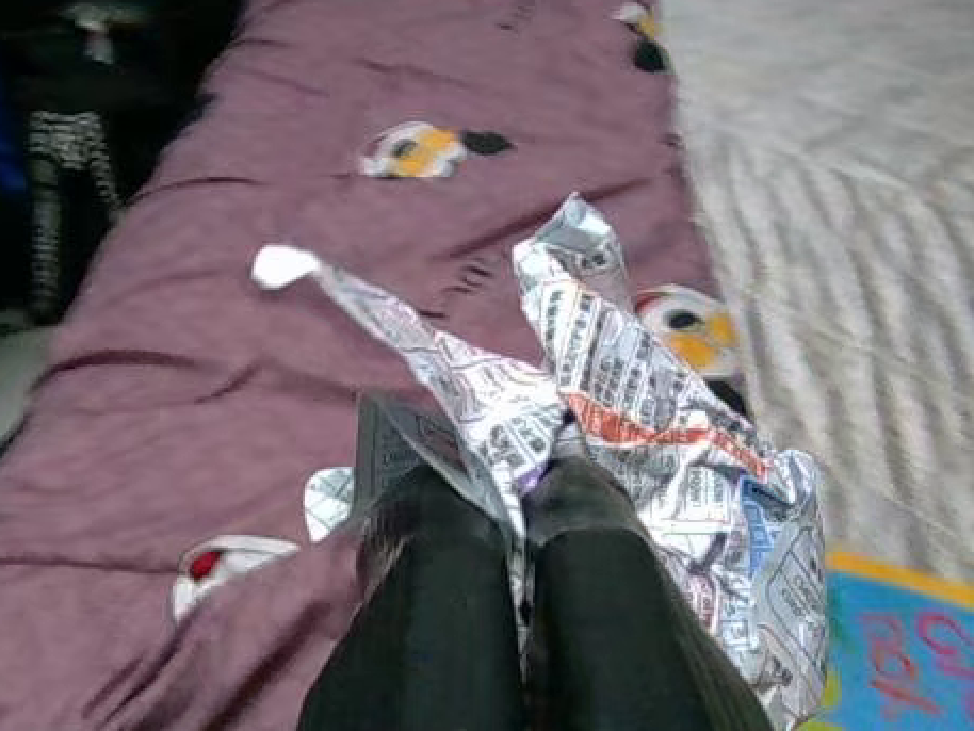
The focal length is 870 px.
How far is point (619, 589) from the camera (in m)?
0.067
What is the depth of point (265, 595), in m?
0.391
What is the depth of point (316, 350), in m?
0.571
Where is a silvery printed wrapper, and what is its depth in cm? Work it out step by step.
Position in the image: (727, 512)
Edge pixels: (541, 228), (826, 642)
Size in the image = √((826 − 541)² + (642 − 228)²) = 503 px
Actual size ≈ 7.1 cm
Distance from the camera = focal length × actual size ÷ size in the image = 870 × 7.1 ÷ 503 = 12.3 cm
